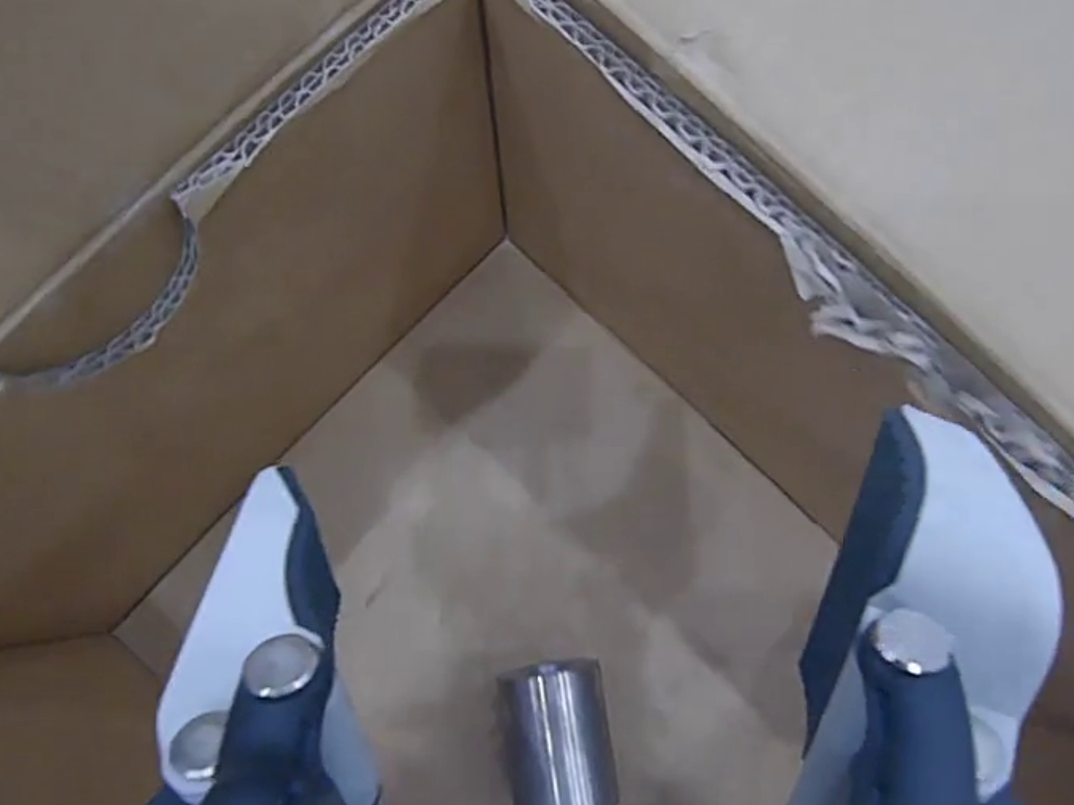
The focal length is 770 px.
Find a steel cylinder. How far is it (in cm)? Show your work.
Pixel: (559, 745)
Edge pixels: (503, 754), (610, 739)
Apparent size = √((610 - 503)² + (754 - 739)²) = 108 px
Physical size ≈ 3.6 cm
Distance = focal length × physical size / apparent size = 770 × 3.6 / 108 = 25.7 cm
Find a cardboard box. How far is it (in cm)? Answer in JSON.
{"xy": [341, 299], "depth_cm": 24.4}
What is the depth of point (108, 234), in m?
0.15
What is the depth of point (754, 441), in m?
0.29
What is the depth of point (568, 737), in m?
0.26
